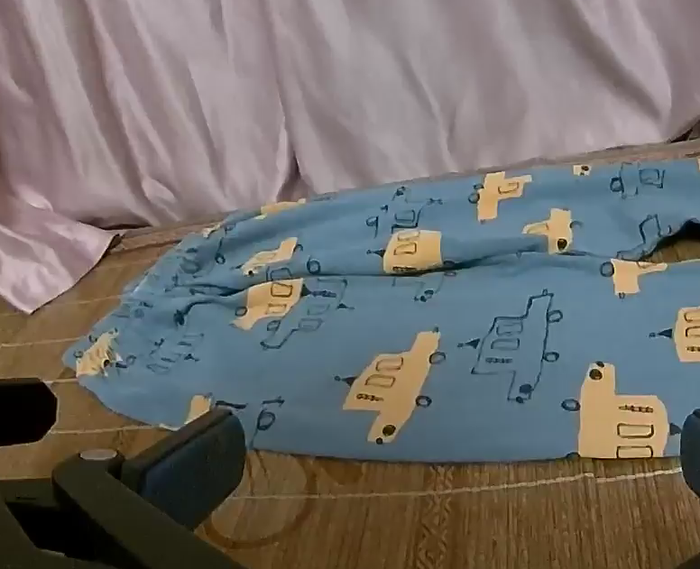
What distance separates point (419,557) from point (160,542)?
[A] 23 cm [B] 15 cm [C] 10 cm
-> [A]
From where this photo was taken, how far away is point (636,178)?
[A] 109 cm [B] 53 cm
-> [B]
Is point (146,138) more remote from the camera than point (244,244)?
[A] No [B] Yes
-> [B]
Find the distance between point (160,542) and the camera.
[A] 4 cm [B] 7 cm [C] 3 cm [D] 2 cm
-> [B]
